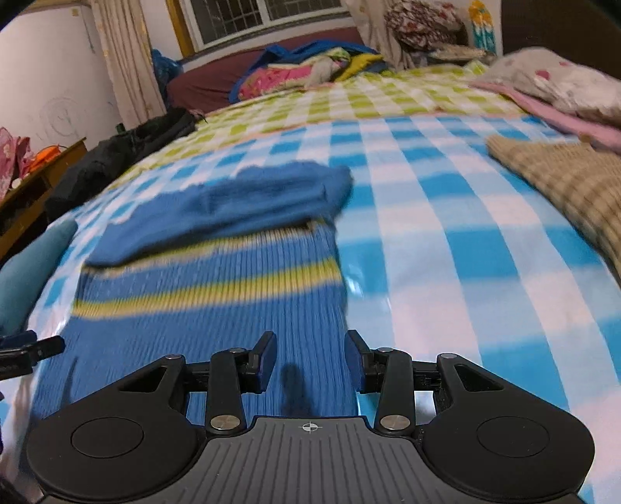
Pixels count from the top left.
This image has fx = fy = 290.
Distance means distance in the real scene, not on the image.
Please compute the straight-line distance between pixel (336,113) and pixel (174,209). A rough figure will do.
47 centimeters.
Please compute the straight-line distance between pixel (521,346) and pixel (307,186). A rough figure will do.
25 centimeters.
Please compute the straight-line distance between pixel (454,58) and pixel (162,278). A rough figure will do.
160 centimeters.
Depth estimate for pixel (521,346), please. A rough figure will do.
15 centimeters.
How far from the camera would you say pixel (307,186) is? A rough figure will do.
30 centimeters.
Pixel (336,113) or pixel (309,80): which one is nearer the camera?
Pixel (336,113).
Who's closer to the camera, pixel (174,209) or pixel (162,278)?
Pixel (162,278).
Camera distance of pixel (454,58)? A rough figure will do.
105 centimeters.
